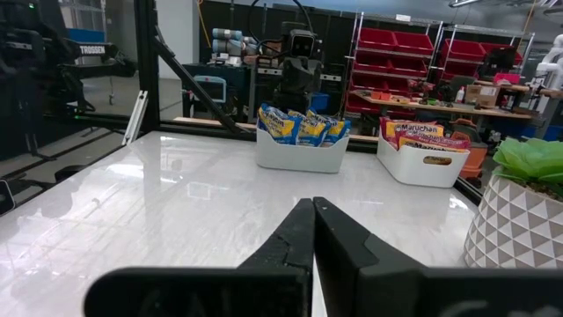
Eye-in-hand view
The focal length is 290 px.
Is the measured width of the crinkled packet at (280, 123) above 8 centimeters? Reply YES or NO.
NO
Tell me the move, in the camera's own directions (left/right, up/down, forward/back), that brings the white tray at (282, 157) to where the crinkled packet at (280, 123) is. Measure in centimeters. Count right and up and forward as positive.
[-0.5, +6.5, -2.6]
